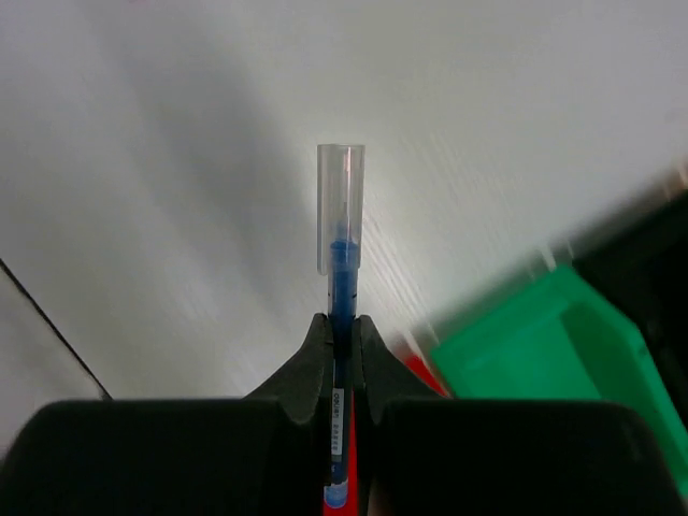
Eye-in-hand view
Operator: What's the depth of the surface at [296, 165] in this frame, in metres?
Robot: Roughly 0.297 metres.
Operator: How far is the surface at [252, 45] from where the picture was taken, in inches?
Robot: About 10.9 inches.
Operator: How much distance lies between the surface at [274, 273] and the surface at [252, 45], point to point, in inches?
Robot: I'd say 6.1 inches.
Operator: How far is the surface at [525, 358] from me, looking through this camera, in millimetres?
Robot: 353 millimetres.
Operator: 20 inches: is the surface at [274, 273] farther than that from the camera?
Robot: no
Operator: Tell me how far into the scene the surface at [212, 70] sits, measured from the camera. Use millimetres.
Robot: The depth is 278 millimetres.
